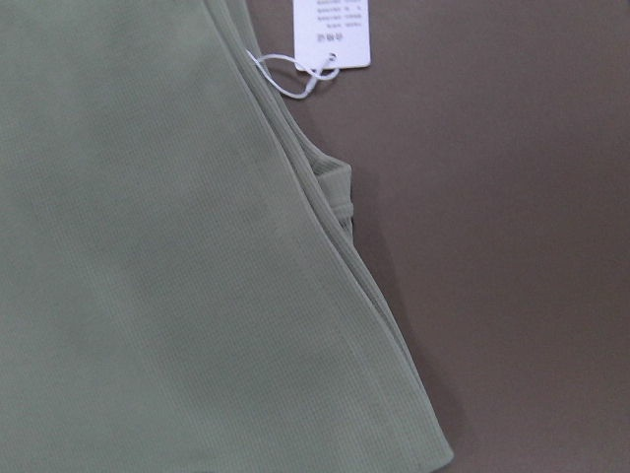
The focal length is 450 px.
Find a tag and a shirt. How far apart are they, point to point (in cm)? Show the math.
Tag: pixel (332, 30), depth ≈ 24.6 cm
Shirt: pixel (148, 246), depth ≈ 24.5 cm
Difference across the image ≈ 15.3 cm
Depth difference = 24.6 − 24.5 = 0.1 cm
Total distance = √(difference across the image² + depth difference²) = √(15.3² + 0.1²) = 15.3 cm
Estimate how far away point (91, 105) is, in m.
0.25
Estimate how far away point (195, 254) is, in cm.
24.1
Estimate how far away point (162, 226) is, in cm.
24.3
